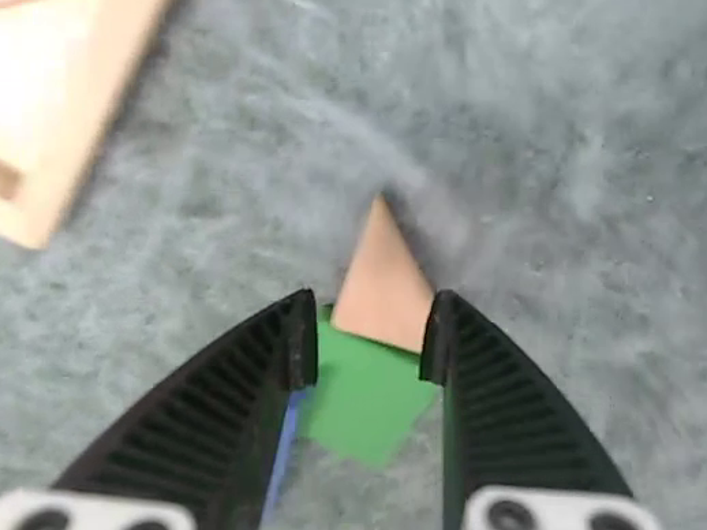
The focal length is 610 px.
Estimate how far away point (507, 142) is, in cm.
13.9
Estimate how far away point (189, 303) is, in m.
0.162
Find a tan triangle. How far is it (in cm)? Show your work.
Location: (381, 273)
Edge pixels: (351, 259), (431, 286)
Size in pixels = √((431 − 351)² + (286 − 259)²) = 84 px
Real size ≈ 2.1 cm
Distance from the camera = focal length × real size / size in pixels = 610 × 2.1 / 84 = 15.2 cm
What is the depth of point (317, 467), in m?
0.188
